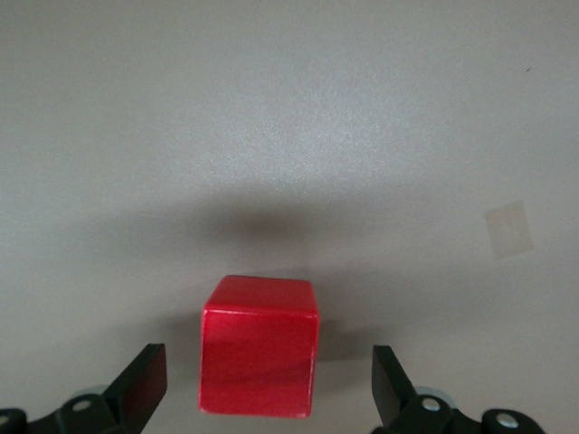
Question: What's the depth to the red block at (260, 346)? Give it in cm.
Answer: 15.0 cm

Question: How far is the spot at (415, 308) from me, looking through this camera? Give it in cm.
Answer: 19.7 cm

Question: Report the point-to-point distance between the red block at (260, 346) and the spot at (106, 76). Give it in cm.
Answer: 15.6 cm

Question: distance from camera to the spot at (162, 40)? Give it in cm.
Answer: 17.9 cm

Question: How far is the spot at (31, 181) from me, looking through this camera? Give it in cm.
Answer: 18.4 cm

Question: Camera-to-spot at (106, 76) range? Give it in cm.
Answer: 18.0 cm

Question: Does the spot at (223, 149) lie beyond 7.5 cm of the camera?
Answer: yes

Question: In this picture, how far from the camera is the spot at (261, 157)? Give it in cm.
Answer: 18.6 cm

